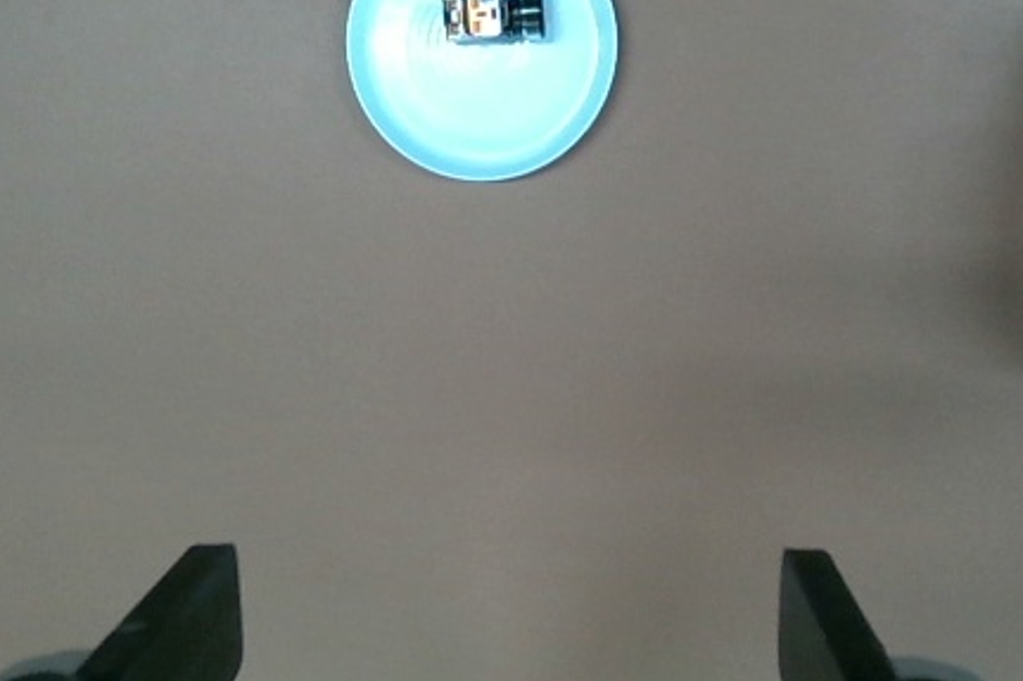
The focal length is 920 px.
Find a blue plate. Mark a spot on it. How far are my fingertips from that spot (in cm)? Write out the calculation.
Where the fingertips would meet: at (510, 600), depth ~ 16.4 cm
Blue plate: at (483, 122), depth ~ 64.5 cm
Forward = object depth - fingertip depth = 64.5 - 16.4 = 48.1 cm
Right of the fingertips ~ -4.9 cm
Down from the fingertips ~ -15.3 cm
Total distance = sqrt(forward**2 + right**2 + down**2) = sqrt(48.1**2 + (-4.9)**2 + (-15.3)**2) = 50.7 cm
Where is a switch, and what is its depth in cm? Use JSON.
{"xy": [494, 15], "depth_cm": 61.1}
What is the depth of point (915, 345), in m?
0.66
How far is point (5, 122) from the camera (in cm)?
66.9
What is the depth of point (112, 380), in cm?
69.1
